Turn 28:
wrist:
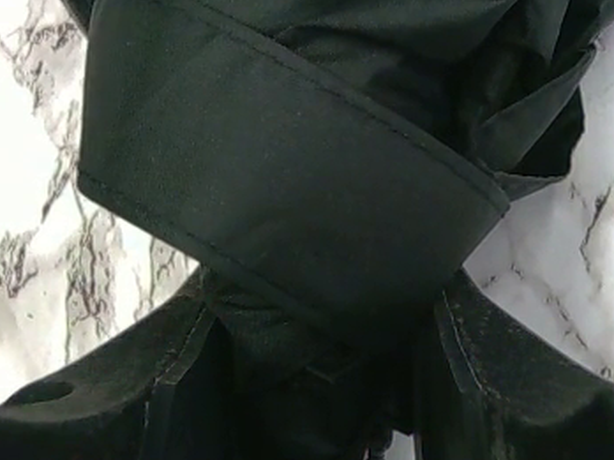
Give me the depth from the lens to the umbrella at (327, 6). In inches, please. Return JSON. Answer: {"estimate_in": 3.6}
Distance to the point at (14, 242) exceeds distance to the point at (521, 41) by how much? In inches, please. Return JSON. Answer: {"estimate_in": 3.8}
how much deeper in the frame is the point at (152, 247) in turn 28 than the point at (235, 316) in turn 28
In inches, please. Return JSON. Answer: {"estimate_in": 3.1}
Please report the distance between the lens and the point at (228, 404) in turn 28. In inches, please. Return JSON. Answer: {"estimate_in": 4.2}
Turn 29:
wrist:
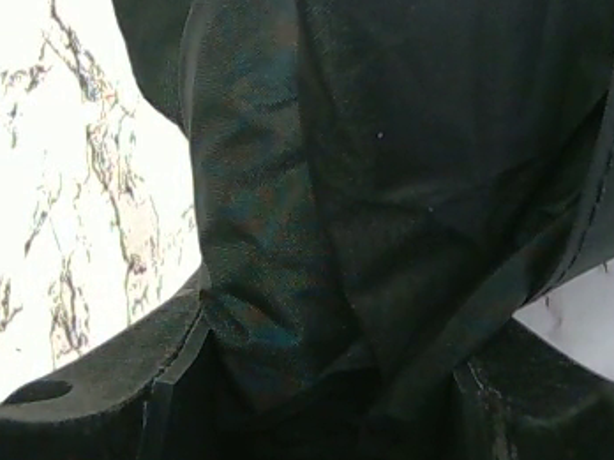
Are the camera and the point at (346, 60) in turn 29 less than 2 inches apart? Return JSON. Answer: {"estimate": false}
